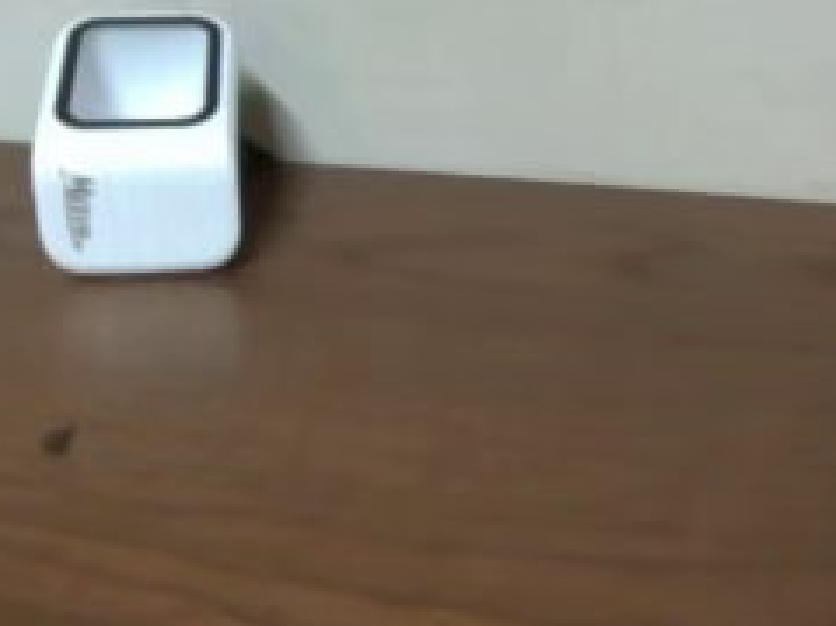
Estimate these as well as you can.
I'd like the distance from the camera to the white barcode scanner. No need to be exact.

approximately 49 cm

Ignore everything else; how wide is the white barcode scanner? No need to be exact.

approximately 9 cm

